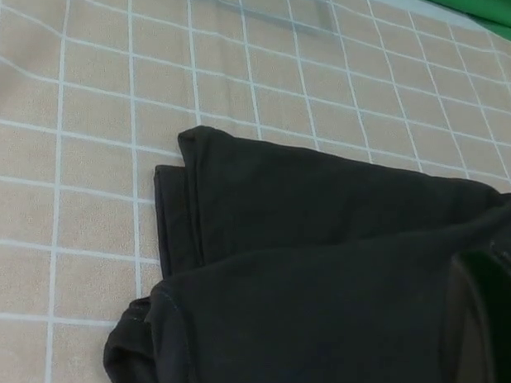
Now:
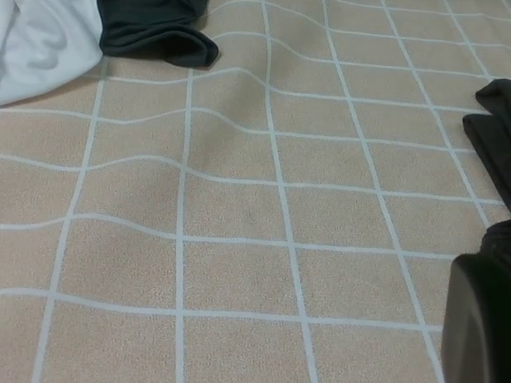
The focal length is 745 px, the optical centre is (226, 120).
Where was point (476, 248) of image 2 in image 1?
[117, 319]
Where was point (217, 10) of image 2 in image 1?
out of view
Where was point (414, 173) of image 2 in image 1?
[92, 229]
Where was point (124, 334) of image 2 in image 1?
out of view
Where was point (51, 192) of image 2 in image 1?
out of view
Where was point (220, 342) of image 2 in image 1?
out of view
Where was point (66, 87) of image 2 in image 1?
out of view
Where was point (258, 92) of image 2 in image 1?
out of view
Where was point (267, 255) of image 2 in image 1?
out of view
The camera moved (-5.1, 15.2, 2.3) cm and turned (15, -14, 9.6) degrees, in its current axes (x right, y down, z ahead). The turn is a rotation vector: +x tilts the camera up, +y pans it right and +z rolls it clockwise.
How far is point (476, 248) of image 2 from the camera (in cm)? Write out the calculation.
In image 1: (117, 319)
Lens distortion: small
With the camera's turn undone = (117, 319) rotated by (-15, 14, -9.6) degrees = (355, 551)
Shift in y = 551 − 248 = 303 px
Pixels from centre = 551 − 120 = 431 px
Depth = (focal length × move down − pixels from centre × move ahead) / shift = (745 × 15.2 − 431 × 2.3) / 303 = (11324 − 991.3) / 303 = 10332.7 / 303 = 34.1 cm
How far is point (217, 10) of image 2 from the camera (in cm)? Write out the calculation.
In image 1: out of view, so can't triangulate
Depth by eye ≈ 50.3 cm
